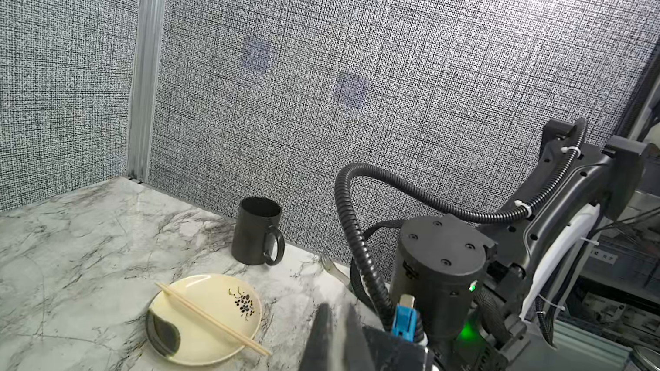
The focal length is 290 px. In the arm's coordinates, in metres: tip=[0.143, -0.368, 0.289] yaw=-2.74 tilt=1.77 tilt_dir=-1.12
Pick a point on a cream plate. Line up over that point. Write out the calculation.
Cream plate: pixel (195, 347)
Spot straight below the gripper: below the image
Gap right in the image ≈ -0.100 m
Gap up in the image ≈ 0.216 m
Image right, in the arm's axes = (cos(yaw), sin(yaw)) = (cos(-2.74), sin(-2.74)) = (-0.920, -0.391)
Image up, in the arm's axes = (-sin(yaw), cos(yaw)) = (0.391, -0.920)
Move = gap right * image right + gap up * image up = -0.100 * (-0.920, -0.391) + 0.216 * (0.391, -0.920) = (0.176, -0.160) m
New position = tip + move = (0.143, -0.368) + (0.176, -0.160) = (0.319, -0.528) m
Distance to move = sqrt(0.176^2 + (-0.160)^2) = 0.238 m
Lined up before the move (within 0.02 m)? 0.238 >= 0.02, so no
